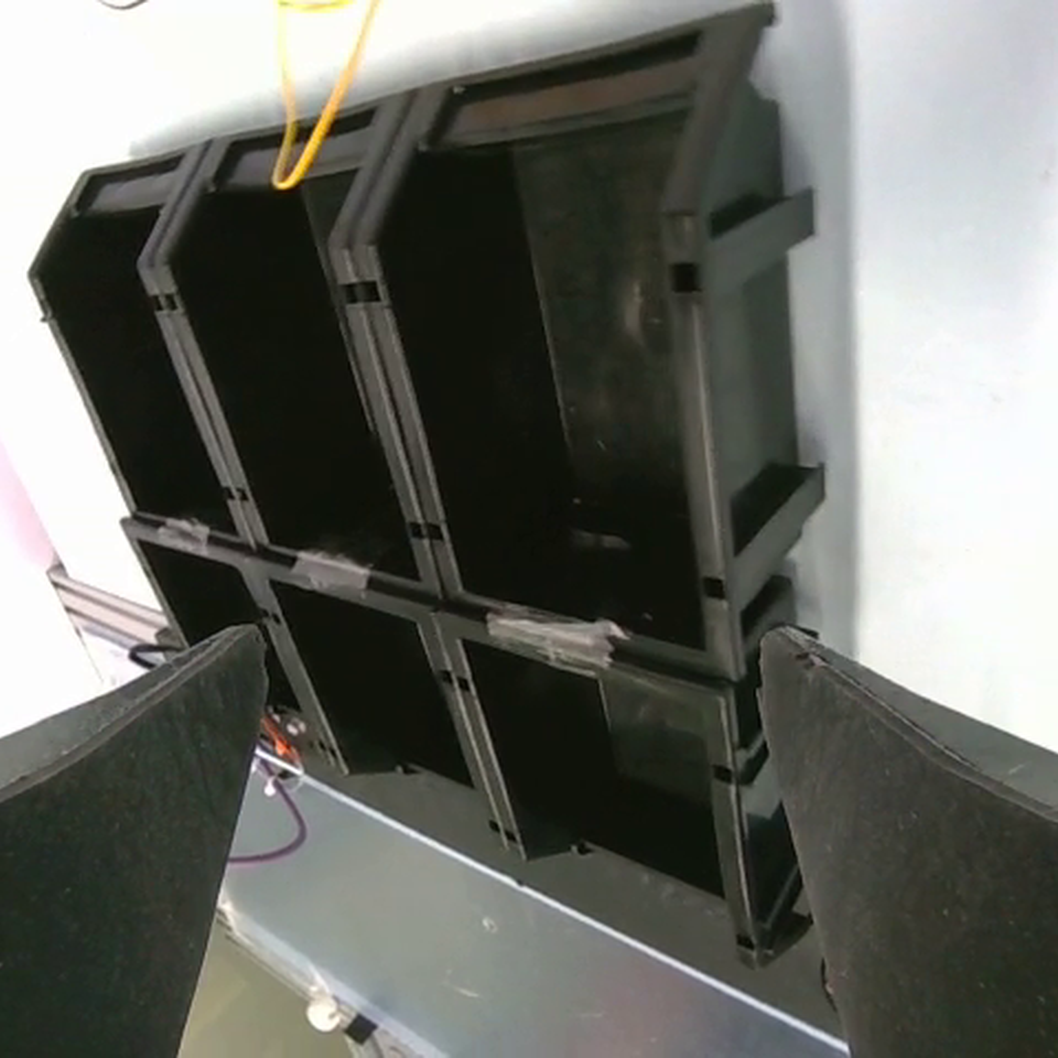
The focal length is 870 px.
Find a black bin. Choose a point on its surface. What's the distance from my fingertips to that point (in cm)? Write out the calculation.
Where the fingertips would meet: at (509, 633), depth ≈ 14.9 cm
Black bin: at (574, 236), depth ≈ 31.1 cm
Forward = object depth - fingertip depth = 31.1 - 14.9 = 16.2 cm
Right of the fingertips ≈ 2.2 cm
Down from the fingertips ≈ -12.5 cm
Distance = √(forward² + right² + down²) = √(16.2² + 2.2² + (-12.5)²) = 20.6 cm
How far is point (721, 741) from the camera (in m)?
0.27
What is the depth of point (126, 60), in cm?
42.1
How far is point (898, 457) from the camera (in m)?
0.28
